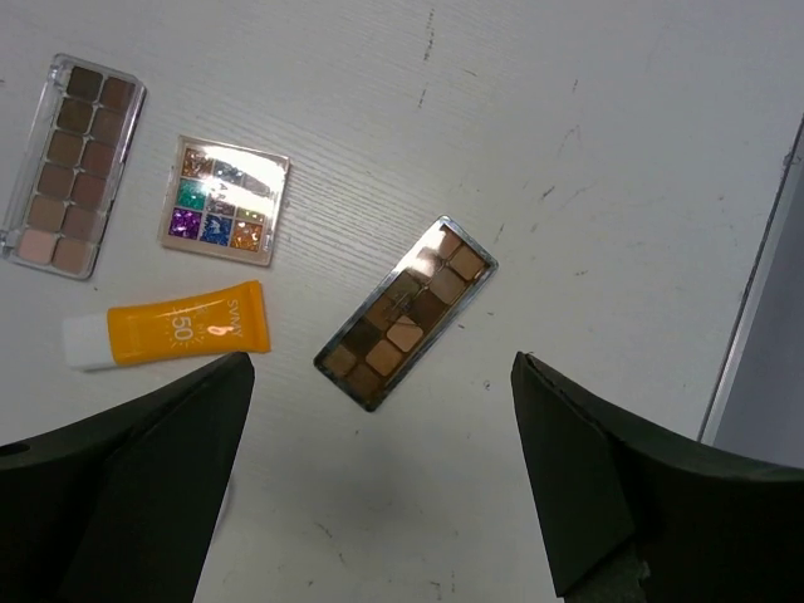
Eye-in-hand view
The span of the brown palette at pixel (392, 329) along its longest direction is 128 mm.
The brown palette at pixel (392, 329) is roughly 50 mm across.
